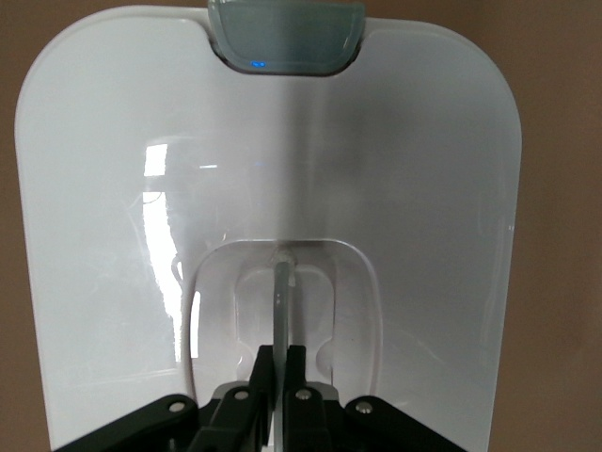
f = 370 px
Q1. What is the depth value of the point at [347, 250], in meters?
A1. 0.184 m

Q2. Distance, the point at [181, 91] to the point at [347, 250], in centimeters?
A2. 10.7 cm

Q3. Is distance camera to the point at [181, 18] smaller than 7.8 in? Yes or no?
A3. yes

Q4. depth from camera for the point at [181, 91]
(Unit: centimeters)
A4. 16.1 cm

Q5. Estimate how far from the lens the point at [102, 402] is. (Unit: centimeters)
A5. 18.1 cm

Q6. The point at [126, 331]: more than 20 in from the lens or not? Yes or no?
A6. no

